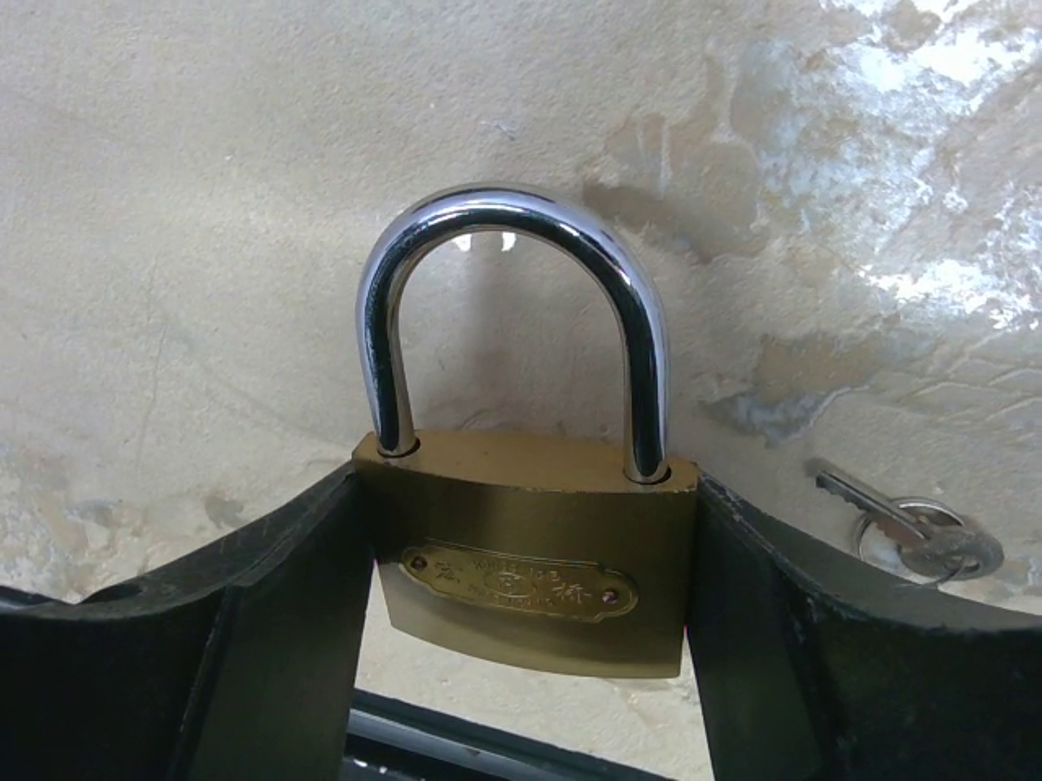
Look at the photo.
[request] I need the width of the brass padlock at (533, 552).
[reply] about 5.5 centimeters
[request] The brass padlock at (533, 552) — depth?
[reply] about 12.3 centimeters
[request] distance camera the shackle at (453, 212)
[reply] about 9.9 centimeters
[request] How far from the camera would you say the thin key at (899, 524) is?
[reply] about 14.1 centimeters
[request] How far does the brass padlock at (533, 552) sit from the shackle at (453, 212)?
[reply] about 6.4 centimeters
